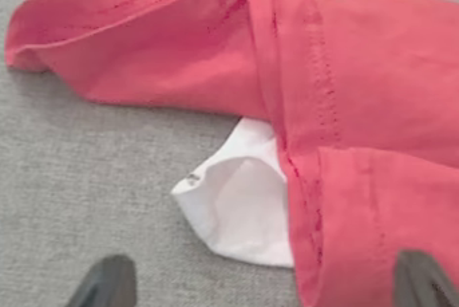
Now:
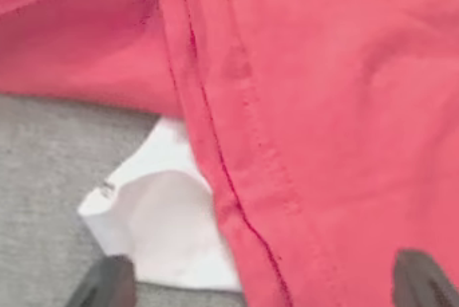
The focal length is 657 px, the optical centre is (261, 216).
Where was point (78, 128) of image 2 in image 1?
[172, 136]
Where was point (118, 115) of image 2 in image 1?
[205, 123]
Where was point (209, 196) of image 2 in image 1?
[285, 188]
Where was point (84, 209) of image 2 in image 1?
[176, 193]
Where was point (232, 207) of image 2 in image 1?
[310, 201]
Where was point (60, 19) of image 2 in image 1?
[158, 43]
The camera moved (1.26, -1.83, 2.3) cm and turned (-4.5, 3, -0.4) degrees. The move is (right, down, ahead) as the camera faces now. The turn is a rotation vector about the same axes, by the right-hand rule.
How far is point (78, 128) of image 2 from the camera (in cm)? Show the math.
In image 1: (172, 136)
Lens distortion: small
Corrected for the turn = (172, 136) rotated by (4.5, -3, 0.4) degrees = (136, 81)
Disparity in x = 136 - 78 = 58 px
Pixels from centre = 136 - 261 = -125 px
Depth = (focal length * move right - pixels from centre * move ahead) / disparity = (657 * 1.26 - (-125) * 2.3) / 58 = (827.82 - (-287.5)) / 58 = 1115.32 / 58 = 19.2 cm
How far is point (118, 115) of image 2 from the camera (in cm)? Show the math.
In image 1: (205, 123)
Lens distortion: small
Corrected for the turn = (205, 123) rotated by (4.5, -3, 0.4) degrees = (170, 68)
Disparity in x = 170 - 118 = 52 px
Pixels from centre = 170 - 261 = -91 px
Depth = (focal length * move right - pixels from centre * move ahead) / disparity = (657 * 1.26 - (-91) * 2.3) / 52 = (827.82 - (-209.3)) / 52 = 1037.12 / 52 = 19.9 cm
